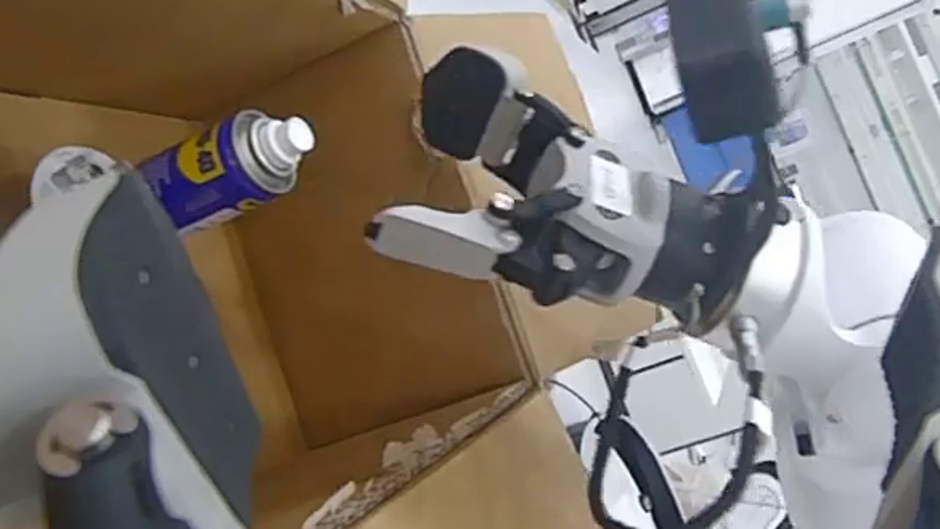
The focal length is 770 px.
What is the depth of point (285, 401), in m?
0.459
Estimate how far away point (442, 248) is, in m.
0.297
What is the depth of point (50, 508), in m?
0.072
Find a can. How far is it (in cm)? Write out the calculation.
Location: (230, 168)
Edge pixels: (213, 127), (254, 207)
Size in the image = √((254 − 213)² + (207 − 127)²) = 90 px
Actual size ≈ 4.2 cm
Distance from the camera = focal length × actual size ÷ size in the image = 770 × 4.2 ÷ 90 = 35.9 cm
